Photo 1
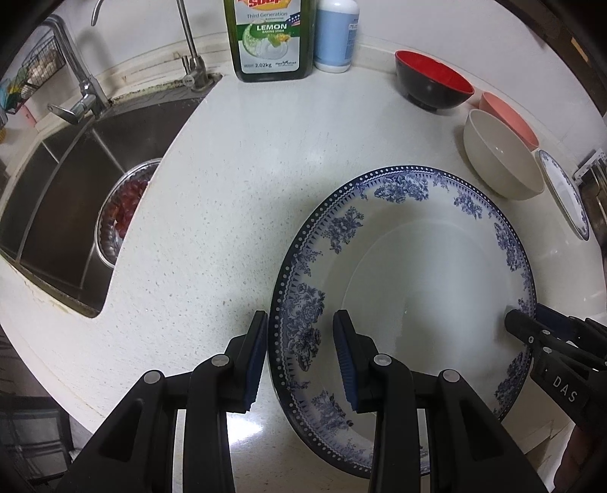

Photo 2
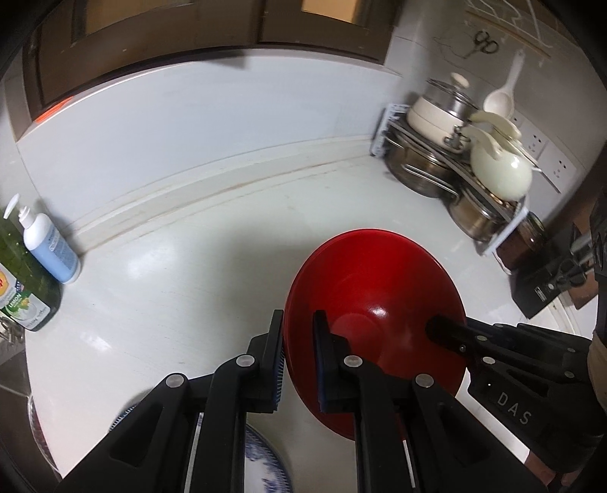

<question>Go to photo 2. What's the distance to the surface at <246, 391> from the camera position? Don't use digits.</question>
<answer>Three inches.</answer>
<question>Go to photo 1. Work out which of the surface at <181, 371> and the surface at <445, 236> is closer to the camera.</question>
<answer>The surface at <181, 371>.</answer>
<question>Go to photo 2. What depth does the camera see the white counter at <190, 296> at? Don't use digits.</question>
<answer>Eleven inches.</answer>
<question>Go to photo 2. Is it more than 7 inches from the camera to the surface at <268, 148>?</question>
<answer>Yes.</answer>
